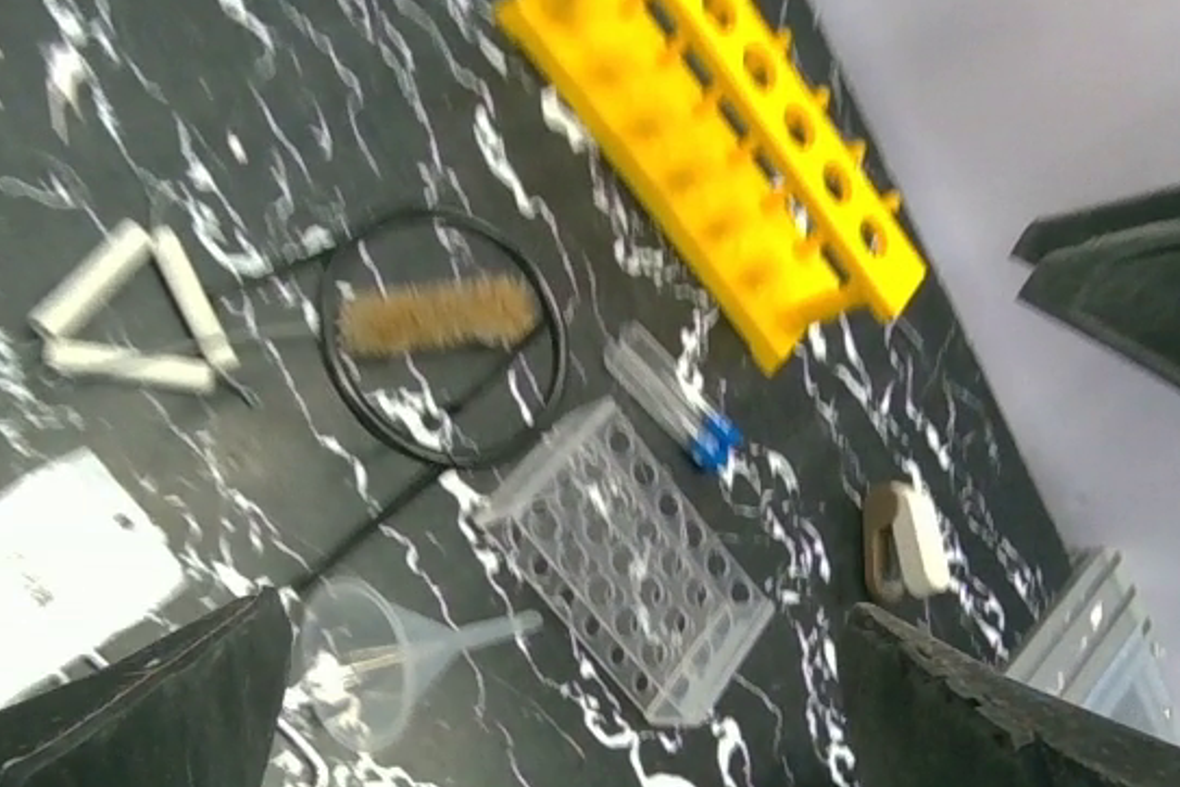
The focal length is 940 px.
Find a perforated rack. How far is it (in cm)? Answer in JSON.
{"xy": [590, 520], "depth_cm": 44.3}
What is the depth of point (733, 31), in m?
0.42
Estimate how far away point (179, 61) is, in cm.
37.3
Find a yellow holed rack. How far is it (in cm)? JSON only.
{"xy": [653, 46], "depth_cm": 49.6}
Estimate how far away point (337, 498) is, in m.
0.38
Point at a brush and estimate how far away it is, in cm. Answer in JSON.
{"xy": [474, 311], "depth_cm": 41.0}
